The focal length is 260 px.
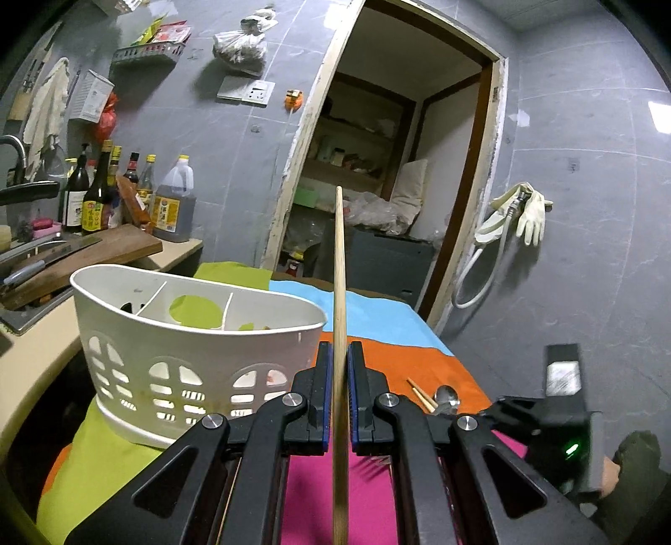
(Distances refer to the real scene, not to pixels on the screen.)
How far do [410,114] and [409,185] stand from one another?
0.782 m

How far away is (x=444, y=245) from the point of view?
3.447 feet

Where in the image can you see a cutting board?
(84, 260)

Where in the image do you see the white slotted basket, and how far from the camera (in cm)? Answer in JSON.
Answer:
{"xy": [188, 335], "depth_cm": 11.5}

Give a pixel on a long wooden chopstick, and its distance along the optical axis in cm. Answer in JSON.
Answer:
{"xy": [339, 260], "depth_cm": 16.0}

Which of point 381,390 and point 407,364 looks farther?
point 407,364

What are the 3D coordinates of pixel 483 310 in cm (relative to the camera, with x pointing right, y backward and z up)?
(59.8, -92.7, -11.0)

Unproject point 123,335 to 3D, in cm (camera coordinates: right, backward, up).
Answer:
(-11.9, -10.5, -2.9)

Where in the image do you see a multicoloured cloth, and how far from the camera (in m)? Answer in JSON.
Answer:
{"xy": [377, 310], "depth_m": 0.532}

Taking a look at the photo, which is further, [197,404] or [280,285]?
[280,285]

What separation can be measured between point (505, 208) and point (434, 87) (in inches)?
59.97

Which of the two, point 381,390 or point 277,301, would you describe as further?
point 277,301

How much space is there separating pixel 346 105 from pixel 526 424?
2.307 m

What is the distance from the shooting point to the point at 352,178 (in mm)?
2027

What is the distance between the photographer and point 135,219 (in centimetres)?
51.0

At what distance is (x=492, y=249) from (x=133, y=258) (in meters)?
1.113

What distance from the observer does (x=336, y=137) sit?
188.9 cm

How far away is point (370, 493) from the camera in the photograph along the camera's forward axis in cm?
16.1

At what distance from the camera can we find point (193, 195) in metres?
0.630

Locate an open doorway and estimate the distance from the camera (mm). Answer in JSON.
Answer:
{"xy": [377, 167], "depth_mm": 2021}

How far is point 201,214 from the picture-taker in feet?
2.325

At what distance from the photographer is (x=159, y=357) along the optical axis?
0.375ft
